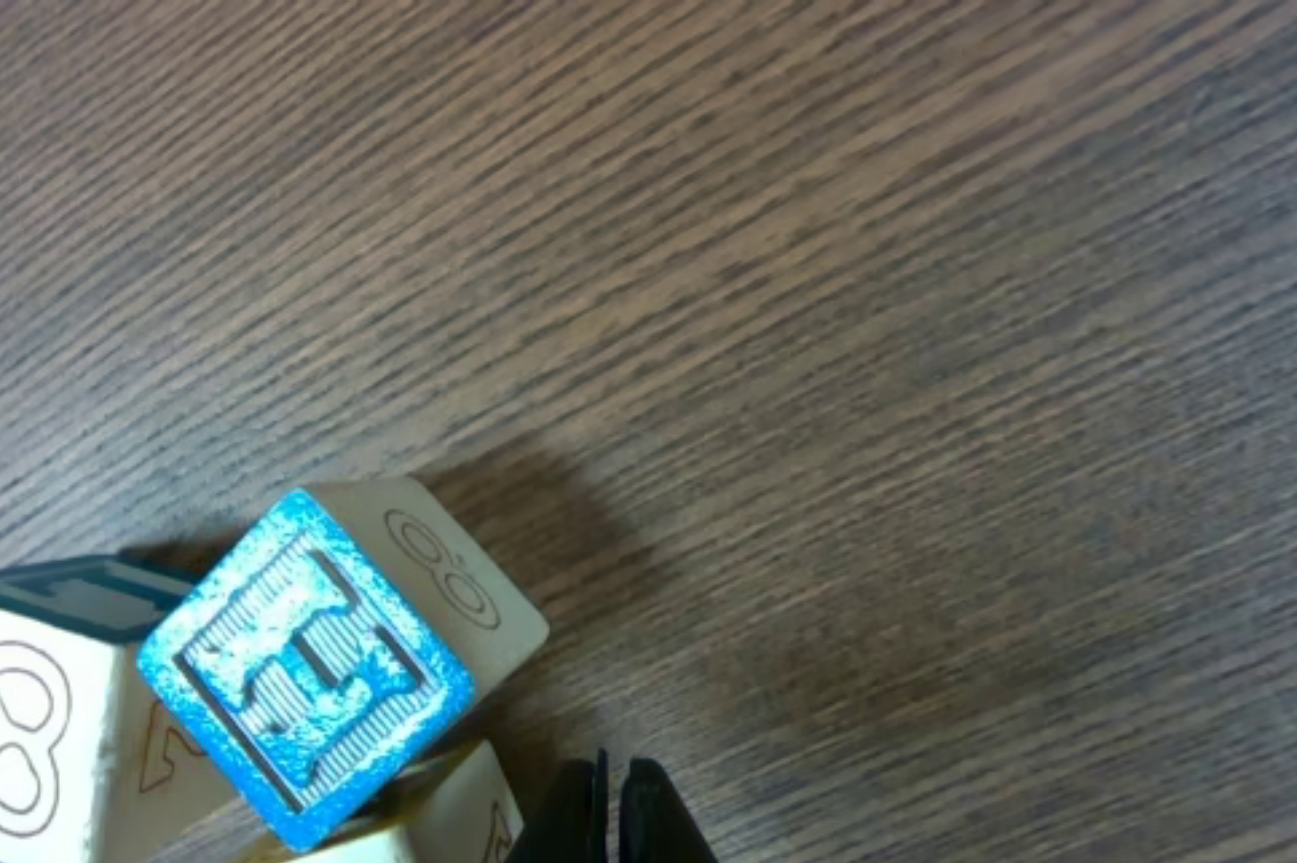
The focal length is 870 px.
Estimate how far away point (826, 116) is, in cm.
10.8
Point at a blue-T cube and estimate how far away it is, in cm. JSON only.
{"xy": [293, 660], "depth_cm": 9.3}
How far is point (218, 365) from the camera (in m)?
0.126
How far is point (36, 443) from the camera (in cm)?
13.3
